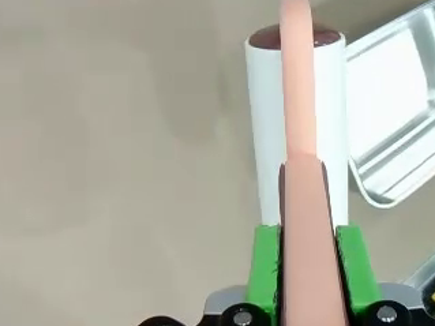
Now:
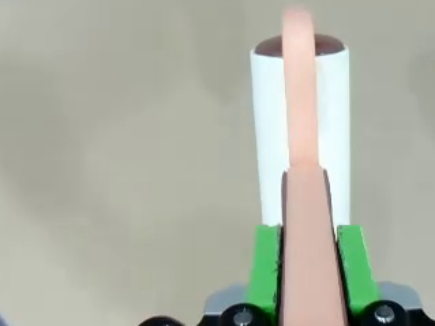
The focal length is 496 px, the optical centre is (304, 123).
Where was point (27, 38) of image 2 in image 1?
out of view
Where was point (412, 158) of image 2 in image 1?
[215, 185]
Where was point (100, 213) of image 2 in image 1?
out of view
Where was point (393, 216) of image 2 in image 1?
[190, 260]
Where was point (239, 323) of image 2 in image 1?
on the gripper
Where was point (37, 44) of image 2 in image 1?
out of view
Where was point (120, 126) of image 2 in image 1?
out of view
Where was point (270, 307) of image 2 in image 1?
on the gripper
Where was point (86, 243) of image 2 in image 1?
out of view
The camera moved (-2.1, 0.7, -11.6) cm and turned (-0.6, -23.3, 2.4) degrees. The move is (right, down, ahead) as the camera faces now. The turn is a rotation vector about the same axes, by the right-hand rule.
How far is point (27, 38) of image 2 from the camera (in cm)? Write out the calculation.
In image 1: out of view, so can't triangulate
Depth ≈ 39.1 cm
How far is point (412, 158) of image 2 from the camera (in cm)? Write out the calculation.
In image 1: (215, 185)
Lens distortion: small
Without the rotation = (215, 185) rotated by (0.6, 23.3, -2.4) degrees = (422, 180)
Shift in y = 180 - 158 = 22 px
Pixels from centre = 180 - 123 = 57 px
Depth = (focal length · move down - pixels from centre · move ahead) / shift = (496 · 0.7 - 57 · (-11.6)) / 22 = (347.2 - (-661.2)) / 22 = 1008.4 / 22 = 45.8 cm
